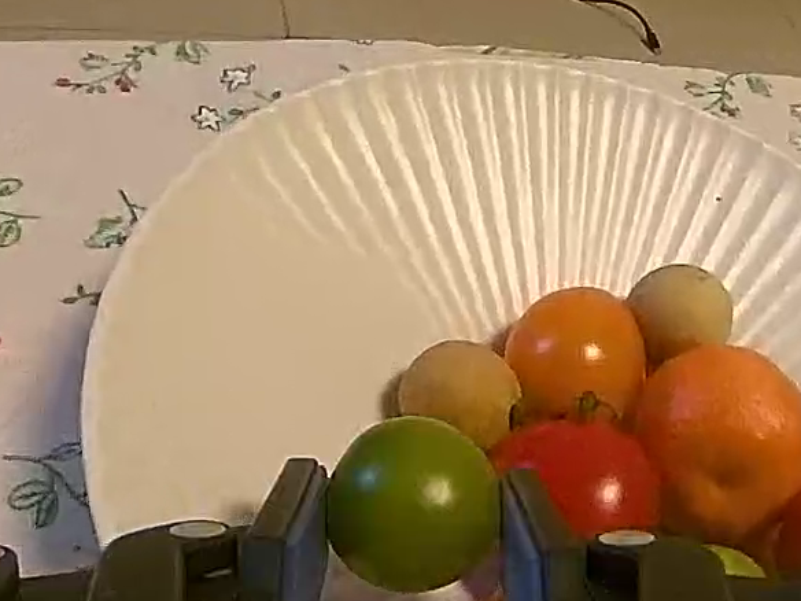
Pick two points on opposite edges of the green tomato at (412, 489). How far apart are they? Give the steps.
True size ≈ 2.5 cm
Edges: (412, 417), (412, 592)
Apparent size = 592 − 417 = 175 px
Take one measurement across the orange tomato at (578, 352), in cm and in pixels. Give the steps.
True size ≈ 3.0 cm
Edges: (504, 354), (643, 352)
Apparent size = √((643 − 504)² + (354 − 352)²) = 139 px
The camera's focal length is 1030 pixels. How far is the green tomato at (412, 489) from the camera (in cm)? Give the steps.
Depth = focal length × true size / apparent size = 1030 × 2.5 / 175 = 14.7 cm
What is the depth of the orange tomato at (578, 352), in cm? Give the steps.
Depth = focal length × true size / apparent size = 1030 × 3.0 / 139 = 22.2 cm
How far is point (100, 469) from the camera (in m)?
0.156
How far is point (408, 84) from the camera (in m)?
0.243
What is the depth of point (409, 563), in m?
0.140
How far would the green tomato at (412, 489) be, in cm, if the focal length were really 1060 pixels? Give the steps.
Depth = focal length × true size / apparent size = 1060 × 2.5 / 175 = 15.1 cm
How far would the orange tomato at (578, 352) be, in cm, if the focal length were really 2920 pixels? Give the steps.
Depth = focal length × true size / apparent size = 2920 × 3.0 / 139 = 63.0 cm
